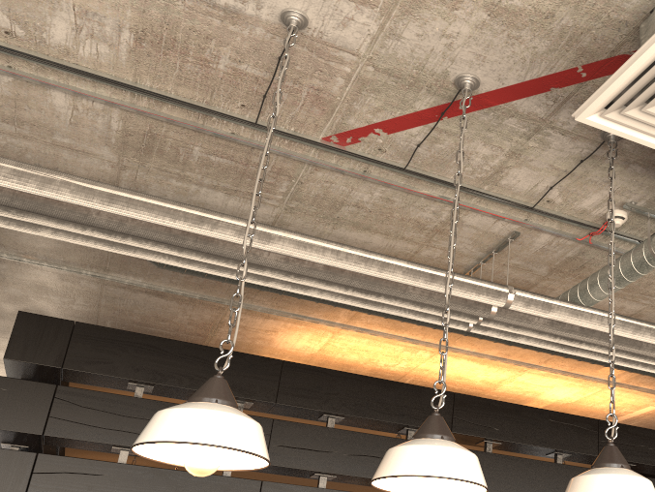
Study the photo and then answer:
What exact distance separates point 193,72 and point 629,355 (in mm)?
2838

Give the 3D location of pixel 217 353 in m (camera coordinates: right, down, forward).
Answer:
(-0.66, 0.68, 5.30)

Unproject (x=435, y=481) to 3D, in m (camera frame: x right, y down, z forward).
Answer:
(0.32, 0.71, 2.39)

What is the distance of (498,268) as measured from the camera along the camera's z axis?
4537 mm

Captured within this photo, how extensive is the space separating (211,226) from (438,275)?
3.48 ft

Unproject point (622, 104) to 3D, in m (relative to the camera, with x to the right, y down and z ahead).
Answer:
(0.93, -0.46, 2.46)

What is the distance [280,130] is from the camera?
3595mm

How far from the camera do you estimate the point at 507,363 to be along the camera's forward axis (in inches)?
235

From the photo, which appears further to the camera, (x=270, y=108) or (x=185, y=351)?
(x=185, y=351)

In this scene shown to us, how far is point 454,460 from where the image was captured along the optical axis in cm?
231

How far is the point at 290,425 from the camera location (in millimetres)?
5237

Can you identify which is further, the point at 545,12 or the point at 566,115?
the point at 566,115

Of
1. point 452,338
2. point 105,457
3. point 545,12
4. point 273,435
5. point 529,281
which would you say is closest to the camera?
point 545,12

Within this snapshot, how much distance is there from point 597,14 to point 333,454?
11.4 ft

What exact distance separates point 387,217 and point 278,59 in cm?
123

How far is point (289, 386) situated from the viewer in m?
5.34

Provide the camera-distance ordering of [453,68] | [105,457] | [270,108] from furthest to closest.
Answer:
[105,457] → [270,108] → [453,68]

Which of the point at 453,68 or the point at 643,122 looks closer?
the point at 643,122

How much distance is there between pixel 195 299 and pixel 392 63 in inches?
116

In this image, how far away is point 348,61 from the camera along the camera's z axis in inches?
123

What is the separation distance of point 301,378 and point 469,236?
1.72m

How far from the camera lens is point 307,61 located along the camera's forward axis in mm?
3173

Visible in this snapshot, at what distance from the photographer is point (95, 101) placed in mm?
3668
